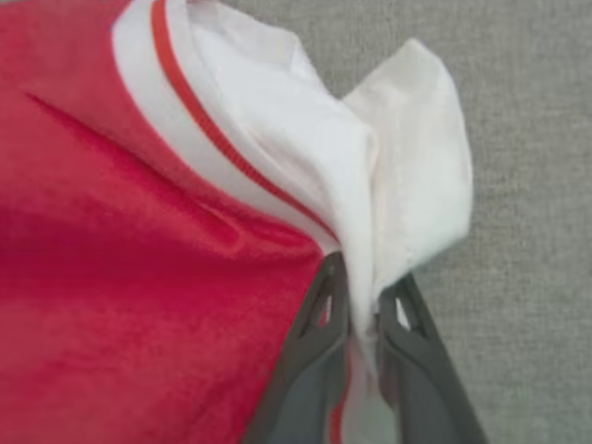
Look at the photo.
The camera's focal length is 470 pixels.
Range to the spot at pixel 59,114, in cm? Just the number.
13.0
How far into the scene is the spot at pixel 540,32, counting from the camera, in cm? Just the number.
13.3
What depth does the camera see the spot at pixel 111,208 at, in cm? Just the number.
12.3
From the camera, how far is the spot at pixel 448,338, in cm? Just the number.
11.7
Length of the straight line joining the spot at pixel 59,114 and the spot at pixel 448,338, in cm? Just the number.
11.7
